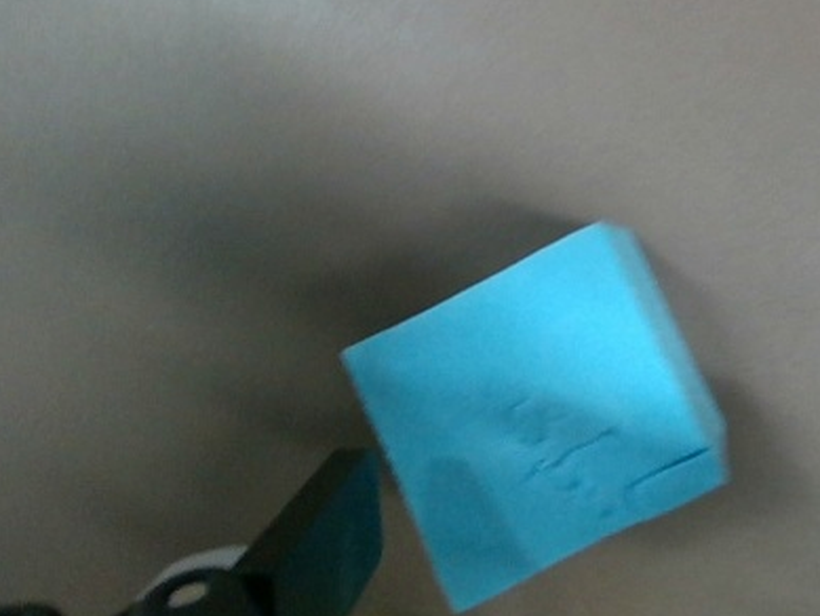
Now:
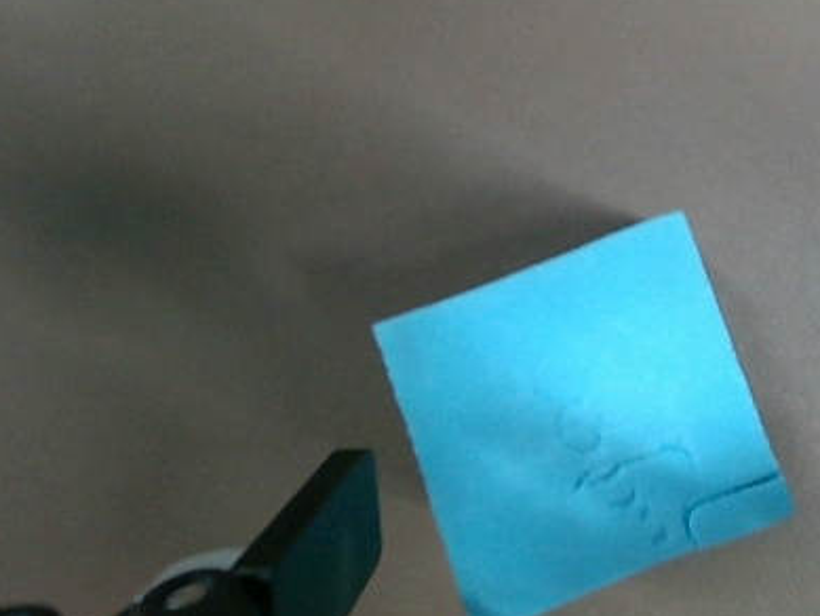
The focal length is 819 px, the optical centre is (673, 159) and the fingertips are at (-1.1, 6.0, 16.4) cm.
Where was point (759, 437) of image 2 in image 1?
[689, 417]
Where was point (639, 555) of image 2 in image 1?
[588, 531]
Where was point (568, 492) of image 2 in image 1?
[521, 481]
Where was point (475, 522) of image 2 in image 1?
[444, 514]
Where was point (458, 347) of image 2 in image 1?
[419, 360]
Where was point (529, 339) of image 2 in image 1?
[480, 348]
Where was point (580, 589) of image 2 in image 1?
[537, 566]
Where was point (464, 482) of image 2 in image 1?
[432, 479]
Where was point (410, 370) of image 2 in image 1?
[376, 385]
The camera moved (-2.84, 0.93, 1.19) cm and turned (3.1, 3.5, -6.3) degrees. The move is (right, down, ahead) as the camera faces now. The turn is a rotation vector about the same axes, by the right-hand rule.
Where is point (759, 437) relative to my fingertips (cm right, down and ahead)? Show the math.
Match in image 1: (689, 417)
Lens distortion: small
Corrected for the turn = (689, 417) rotated by (-3.1, -3.5, 6.3) degrees = (607, 464)
Parallax in x = 607 − 759 = -152 px
Pixels from centre = 607 − 673 = -66 px
Depth = (focal length × move right − pixels from centre × move ahead) / parallax = (819 × (-2.84) − (-66) × 1.19) / (-152) = (-2325.96 − (-78.54)) / (-152) = -2247.42 / (-152) = 14.8 cm
Right of the camera = (x − centre x) × depth / focal length = (759 − 673) × 14.8 / 819 = 1.6 cm
Down from the camera = (y − centre y) × depth / focal length = (437 − 159) × 14.8 / 819 = 5.0 cm
From the fingertips = (right, down, depth) − fingertips = (1.6, 5.0, 14.8) − (-1.1, 6.0, 16.4) = (2.7, -1.0, -1.6) cm
Would the fingertips close on that exact spot? maybe
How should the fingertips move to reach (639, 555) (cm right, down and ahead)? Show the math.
Match in image 1: (588, 531)
Lens distortion: small
Corrected for the turn = (588, 531) rotated by (-3.1, -3.5, 6.3) degrees = (490, 575)
Parallax in x = 490 − 639 = -149 px
Pixels from centre = 490 − 673 = -183 px
Depth = (focal length × move right − pixels from centre × move ahead) / parallax = (819 × (-2.84) − (-183) × 1.19) / (-149) = (-2325.96 − (-217.77)) / (-149) = -2108.19 / (-149) = 14.1 cm
Right of the camera = (x − centre x) × depth / focal length = (639 − 673) × 14.1 / 819 = -0.6 cm
Down from the camera = (y − centre y) × depth / focal length = (555 − 159) × 14.1 / 819 = 6.8 cm
From the fingertips = (right, down, depth) − fingertips = (-0.6, 6.8, 14.1) − (-1.1, 6.0, 16.4) = (0.5, 0.8, -2.3) cm
Would the fingertips close on that exact spot? yes
